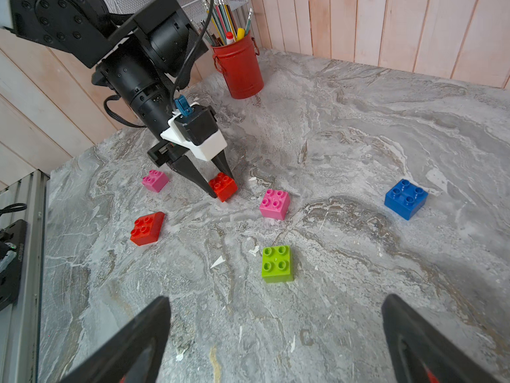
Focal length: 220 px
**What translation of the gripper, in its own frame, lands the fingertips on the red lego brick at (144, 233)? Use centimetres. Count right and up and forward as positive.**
-19.9, -12.1, 19.6

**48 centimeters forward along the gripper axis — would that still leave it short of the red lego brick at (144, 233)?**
no

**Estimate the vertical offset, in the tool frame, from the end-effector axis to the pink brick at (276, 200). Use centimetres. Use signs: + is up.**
-6.7

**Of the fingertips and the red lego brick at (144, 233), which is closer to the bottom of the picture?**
the fingertips

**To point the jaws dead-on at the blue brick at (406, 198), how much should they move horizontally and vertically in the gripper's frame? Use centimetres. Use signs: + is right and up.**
14.5, -4.0

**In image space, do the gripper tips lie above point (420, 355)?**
yes

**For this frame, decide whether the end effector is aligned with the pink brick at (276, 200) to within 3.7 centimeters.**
no

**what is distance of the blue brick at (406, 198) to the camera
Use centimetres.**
25.3

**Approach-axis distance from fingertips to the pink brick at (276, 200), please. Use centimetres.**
19.6

